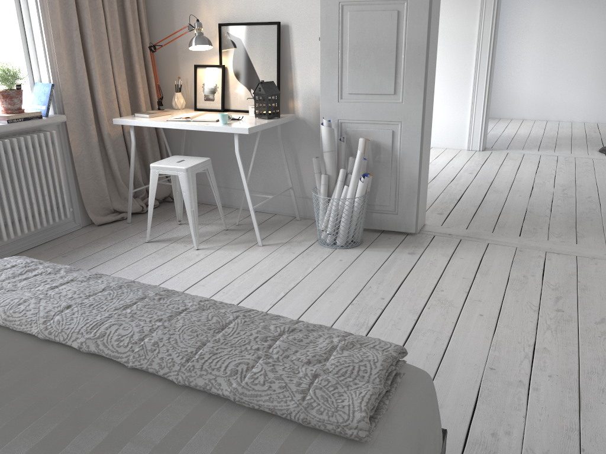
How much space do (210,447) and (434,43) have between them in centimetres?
296

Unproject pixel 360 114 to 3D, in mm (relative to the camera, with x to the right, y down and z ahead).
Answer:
(372, -718, 3418)

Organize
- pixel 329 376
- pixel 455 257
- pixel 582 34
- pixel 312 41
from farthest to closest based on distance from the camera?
pixel 582 34 → pixel 312 41 → pixel 455 257 → pixel 329 376

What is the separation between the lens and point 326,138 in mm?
3403

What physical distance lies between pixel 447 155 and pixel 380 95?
286 cm

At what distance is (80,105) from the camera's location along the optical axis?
3.58 metres

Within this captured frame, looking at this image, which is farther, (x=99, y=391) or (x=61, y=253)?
(x=61, y=253)

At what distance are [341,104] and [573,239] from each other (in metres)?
1.77

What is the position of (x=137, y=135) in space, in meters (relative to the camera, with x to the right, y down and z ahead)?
(-1.29, -0.70, 4.09)

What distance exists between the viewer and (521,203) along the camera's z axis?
4.24 meters

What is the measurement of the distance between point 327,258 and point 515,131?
526 cm

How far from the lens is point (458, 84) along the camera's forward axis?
19.9 ft

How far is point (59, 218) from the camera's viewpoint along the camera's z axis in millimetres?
3550

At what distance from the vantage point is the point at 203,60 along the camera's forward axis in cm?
394

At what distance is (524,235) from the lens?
140 inches

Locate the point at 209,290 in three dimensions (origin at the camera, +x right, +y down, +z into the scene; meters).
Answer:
(-0.51, 0.35, 2.85)

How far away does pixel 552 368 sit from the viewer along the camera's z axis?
214 cm

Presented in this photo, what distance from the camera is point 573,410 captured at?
190 centimetres

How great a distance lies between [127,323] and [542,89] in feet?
27.5

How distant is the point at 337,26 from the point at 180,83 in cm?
143

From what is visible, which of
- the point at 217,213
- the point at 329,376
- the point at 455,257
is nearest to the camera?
the point at 329,376

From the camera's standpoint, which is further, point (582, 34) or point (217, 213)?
point (582, 34)

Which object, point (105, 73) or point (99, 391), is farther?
point (105, 73)
